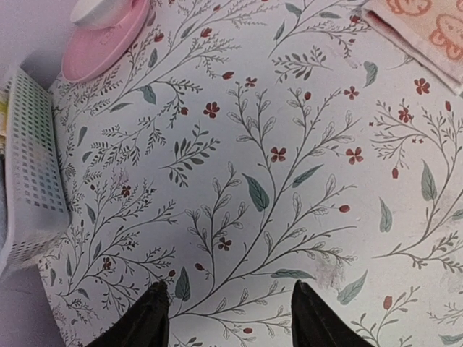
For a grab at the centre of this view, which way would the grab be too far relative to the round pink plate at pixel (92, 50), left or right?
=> Right
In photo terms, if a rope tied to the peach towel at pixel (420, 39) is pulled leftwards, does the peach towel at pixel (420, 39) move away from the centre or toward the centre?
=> Toward the centre
